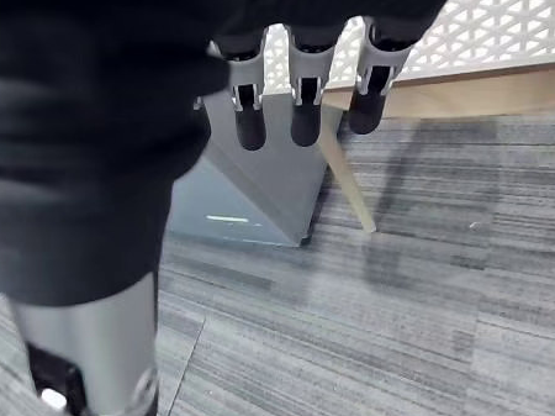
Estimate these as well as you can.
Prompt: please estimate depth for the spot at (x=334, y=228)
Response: 72.3 centimetres

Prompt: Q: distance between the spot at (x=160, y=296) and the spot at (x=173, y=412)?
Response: 23.4 centimetres

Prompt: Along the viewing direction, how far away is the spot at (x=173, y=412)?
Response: 70.7 centimetres

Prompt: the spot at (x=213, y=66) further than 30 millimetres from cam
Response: yes

